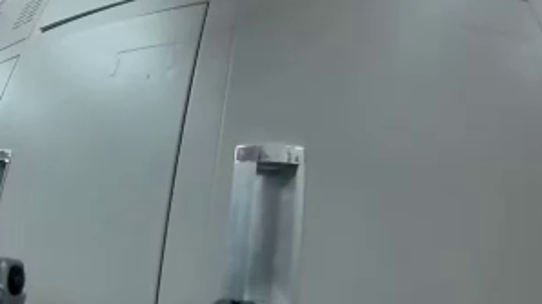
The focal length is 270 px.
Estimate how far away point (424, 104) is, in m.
0.154
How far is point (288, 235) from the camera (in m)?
0.152
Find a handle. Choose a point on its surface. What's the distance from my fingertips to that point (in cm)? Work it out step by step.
Where the fingertips would meet: at (222, 290), depth ~ 10.7 cm
Handle: at (266, 206), depth ~ 16.1 cm
Forward = object depth - fingertip depth = 16.1 - 10.7 = 5.4 cm
Right of the fingertips ~ 2.3 cm
Down from the fingertips ~ -2.6 cm
Total distance = sqrt(forward**2 + right**2 + down**2) = sqrt(5.4**2 + 2.3**2 + (-2.6)**2) = 6.4 cm
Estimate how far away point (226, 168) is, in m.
0.176
